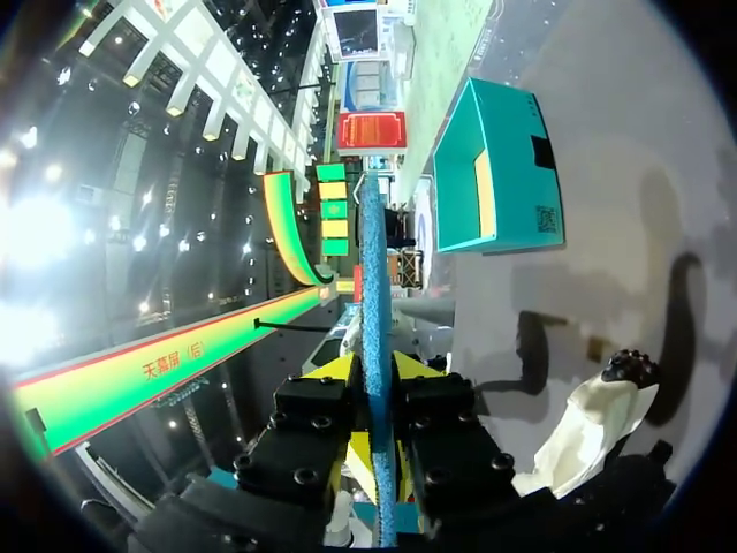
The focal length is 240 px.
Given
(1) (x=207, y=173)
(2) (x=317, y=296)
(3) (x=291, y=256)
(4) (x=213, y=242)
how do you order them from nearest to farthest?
(1) (x=207, y=173), (4) (x=213, y=242), (3) (x=291, y=256), (2) (x=317, y=296)

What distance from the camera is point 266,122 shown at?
6.291m

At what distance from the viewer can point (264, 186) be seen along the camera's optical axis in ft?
22.431

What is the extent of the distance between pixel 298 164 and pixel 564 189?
8.883 m

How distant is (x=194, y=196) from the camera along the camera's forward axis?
4710 mm

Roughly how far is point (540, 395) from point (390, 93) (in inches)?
311.42

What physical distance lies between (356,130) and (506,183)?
766.8cm

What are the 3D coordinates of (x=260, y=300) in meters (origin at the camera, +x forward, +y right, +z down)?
(7.591, -3.822, 1.180)

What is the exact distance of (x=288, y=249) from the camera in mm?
7641

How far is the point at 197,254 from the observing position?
5.101m

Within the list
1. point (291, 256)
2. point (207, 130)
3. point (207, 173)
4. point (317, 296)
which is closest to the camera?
point (207, 130)

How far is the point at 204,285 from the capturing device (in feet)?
17.623

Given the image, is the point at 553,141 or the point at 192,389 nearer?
the point at 553,141

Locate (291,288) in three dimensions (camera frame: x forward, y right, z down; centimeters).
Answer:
(871.9, -304.8, 86.8)

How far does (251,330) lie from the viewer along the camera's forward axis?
6520 mm

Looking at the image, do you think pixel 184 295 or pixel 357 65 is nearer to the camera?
pixel 184 295

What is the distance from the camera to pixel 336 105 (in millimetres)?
7539

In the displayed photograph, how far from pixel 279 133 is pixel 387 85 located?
389.5 cm

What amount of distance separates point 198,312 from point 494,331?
6.776 m

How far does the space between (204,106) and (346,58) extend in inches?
165.69

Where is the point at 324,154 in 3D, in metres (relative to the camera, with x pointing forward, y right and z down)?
(7.990, -1.774, -3.940)

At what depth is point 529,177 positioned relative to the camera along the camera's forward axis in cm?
30.8

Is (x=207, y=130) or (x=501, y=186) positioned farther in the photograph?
(x=207, y=130)
